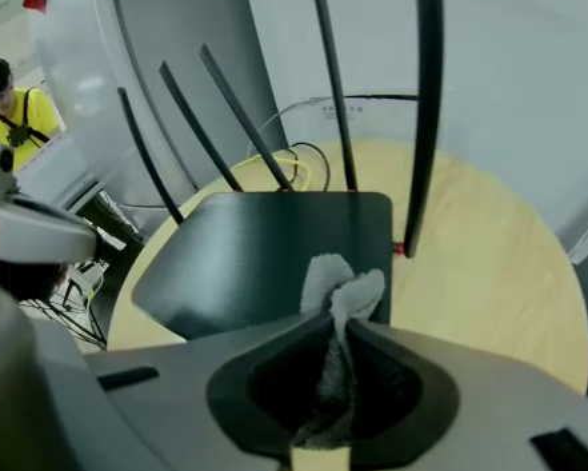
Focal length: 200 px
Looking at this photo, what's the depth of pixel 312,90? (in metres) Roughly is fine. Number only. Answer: 0.41
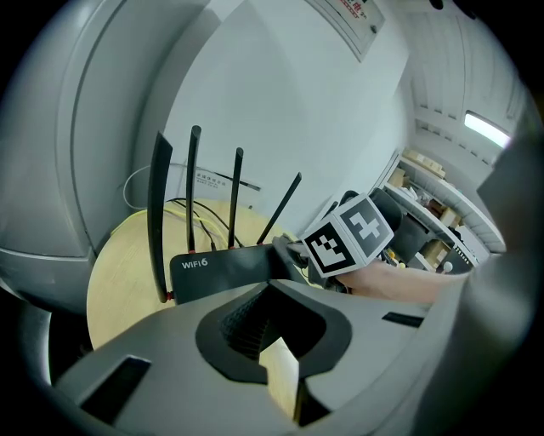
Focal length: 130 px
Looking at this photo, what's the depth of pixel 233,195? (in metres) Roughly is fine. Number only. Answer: 0.20
